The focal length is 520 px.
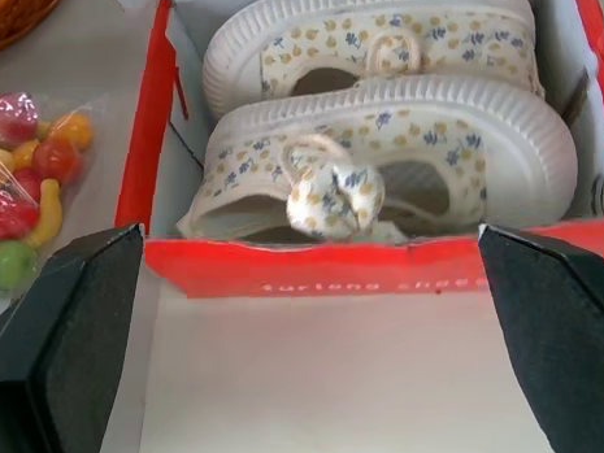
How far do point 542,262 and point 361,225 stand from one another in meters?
0.110

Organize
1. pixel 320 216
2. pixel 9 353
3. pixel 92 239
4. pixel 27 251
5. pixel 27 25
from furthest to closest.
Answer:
pixel 27 25
pixel 27 251
pixel 320 216
pixel 92 239
pixel 9 353

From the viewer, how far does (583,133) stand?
21.0 centimetres

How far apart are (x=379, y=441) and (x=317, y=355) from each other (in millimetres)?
43

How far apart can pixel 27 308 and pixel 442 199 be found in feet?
0.560

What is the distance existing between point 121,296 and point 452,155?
0.152 meters

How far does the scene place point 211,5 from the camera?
25.5cm

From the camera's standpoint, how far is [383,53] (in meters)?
0.226

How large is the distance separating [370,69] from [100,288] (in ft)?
0.601

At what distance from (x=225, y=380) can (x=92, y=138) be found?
0.177 metres

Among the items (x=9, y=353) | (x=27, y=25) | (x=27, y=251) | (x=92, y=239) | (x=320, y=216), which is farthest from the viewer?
(x=27, y=25)

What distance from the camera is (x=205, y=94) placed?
10.15 inches

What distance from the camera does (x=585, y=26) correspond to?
20.4 centimetres

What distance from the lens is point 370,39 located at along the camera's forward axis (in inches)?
9.08

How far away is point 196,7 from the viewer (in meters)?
0.255

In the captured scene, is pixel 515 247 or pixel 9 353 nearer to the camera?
pixel 9 353

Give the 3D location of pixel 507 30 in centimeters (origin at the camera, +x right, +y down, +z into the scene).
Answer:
(8.7, -8.4, 22.1)

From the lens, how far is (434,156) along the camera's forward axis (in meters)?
0.204

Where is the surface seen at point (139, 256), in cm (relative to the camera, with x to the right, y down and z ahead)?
(-3.2, 0.6, 9.9)

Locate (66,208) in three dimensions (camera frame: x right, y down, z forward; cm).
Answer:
(-14.1, -1.1, 29.9)

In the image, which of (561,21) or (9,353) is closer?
(9,353)

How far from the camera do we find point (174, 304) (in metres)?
0.252

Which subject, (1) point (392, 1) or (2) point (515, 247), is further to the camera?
(1) point (392, 1)
